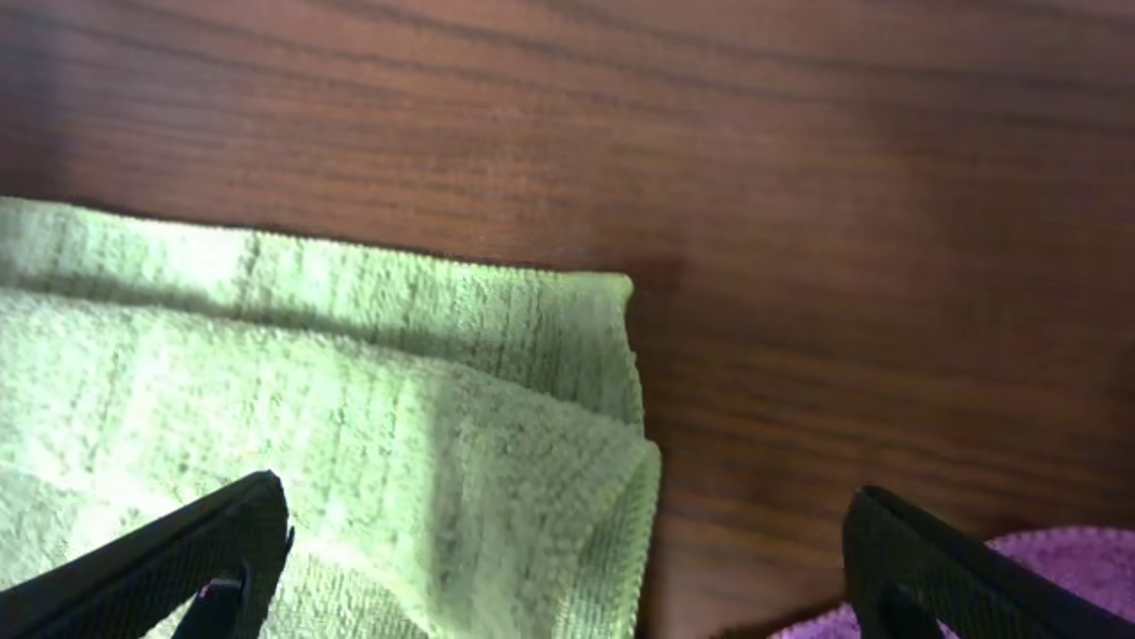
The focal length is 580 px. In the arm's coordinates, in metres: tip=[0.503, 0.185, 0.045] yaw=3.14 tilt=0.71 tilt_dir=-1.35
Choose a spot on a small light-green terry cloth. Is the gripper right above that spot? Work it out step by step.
Small light-green terry cloth: at (222, 354)
Where the gripper would land: (575, 521)
Gap right in the picture ≈ -0.101 m
Gap up in the picture ≈ 0.040 m
Picture right, in the arm's axes = (cos(yaw), sin(yaw)) = (cos(3.14), sin(3.14)) = (-1.000, 0.002)
Picture up, in the arm's axes = (-sin(yaw), cos(yaw)) = (-0.002, -1.000)
Move = gap right × picture right + gap up × picture up = -0.101 × (-1.000, 0.002) + 0.040 × (-0.002, -1.000) = (0.101, -0.040) m
Goal = tip + move = (0.503, 0.185) + (0.101, -0.040) = (0.604, 0.145) m
Distance to move = √(0.101² + (-0.040)²) = 0.109 m
Lined up (within 0.02 m)? 0.109 ≥ 0.02, so no
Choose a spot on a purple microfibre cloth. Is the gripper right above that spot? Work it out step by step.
Purple microfibre cloth: at (1082, 558)
Where the gripper would land: (575, 521)
Gap right in the picture ≈ 0.104 m
Gap up in the picture ≈ -0.008 m
Picture right, in the arm's axes = (cos(yaw), sin(yaw)) = (cos(3.14), sin(3.14)) = (-1.000, 0.002)
Picture up, in the arm's axes = (-sin(yaw), cos(yaw)) = (-0.002, -1.000)
Move = gap right × picture right + gap up × picture up = 0.104 × (-1.000, 0.002) + (-0.008) × (-0.002, -1.000) = (-0.104, 0.008) m
Goal = tip + move = (0.503, 0.185) + (-0.104, 0.008) = (0.399, 0.193) m
Distance to move = √((-0.104)² + 0.008²) = 0.104 m
Lined up (within 0.02 m)? 0.104 ≥ 0.02, so no
